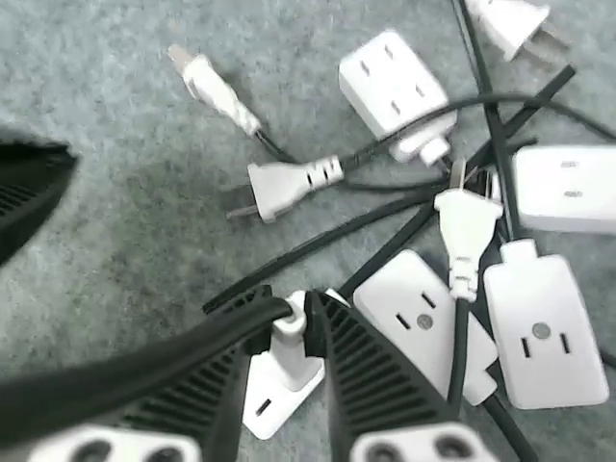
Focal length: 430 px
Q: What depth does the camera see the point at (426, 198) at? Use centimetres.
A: 18 cm.
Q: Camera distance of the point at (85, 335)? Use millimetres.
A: Estimated at 188 mm.
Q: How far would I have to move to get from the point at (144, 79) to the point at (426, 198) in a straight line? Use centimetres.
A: About 15 cm, straight-line.
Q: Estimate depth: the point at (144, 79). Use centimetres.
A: Approximately 22 cm.
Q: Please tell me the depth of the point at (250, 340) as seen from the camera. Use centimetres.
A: 11 cm or so.
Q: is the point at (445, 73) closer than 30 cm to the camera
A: Yes.
